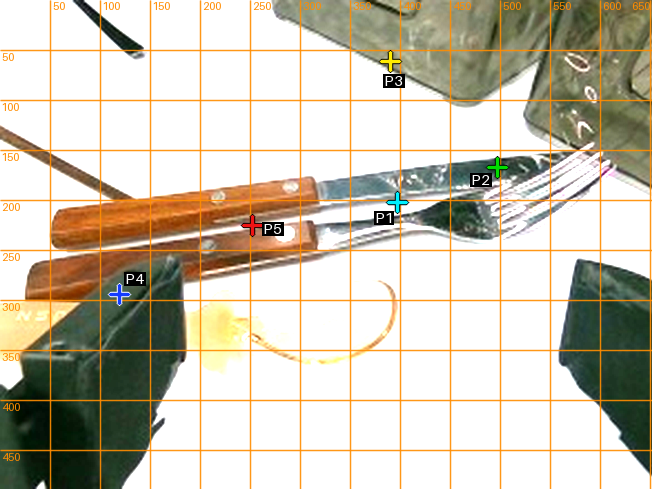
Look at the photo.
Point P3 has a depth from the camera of 238 mm.
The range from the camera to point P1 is 184 mm.
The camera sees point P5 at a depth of 180 mm.
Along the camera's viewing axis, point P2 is 188 mm out.
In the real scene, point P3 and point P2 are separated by 86 mm, point to point.
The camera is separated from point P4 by 77 mm.
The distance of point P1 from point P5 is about 55 mm.
